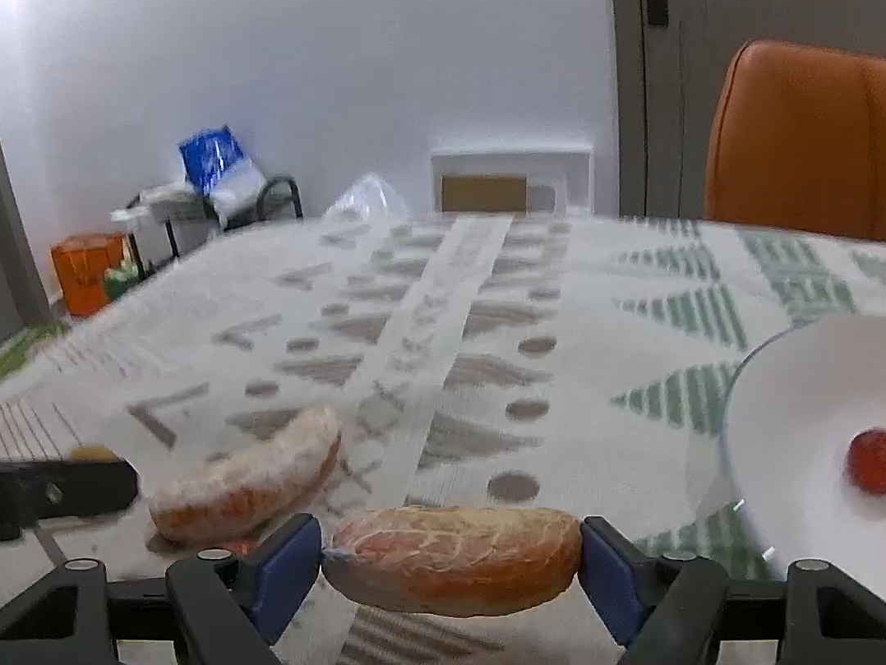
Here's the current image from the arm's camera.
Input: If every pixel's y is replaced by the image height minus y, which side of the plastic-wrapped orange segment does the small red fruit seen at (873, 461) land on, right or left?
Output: right
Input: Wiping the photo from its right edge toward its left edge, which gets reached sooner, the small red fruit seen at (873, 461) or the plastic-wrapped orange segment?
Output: the small red fruit
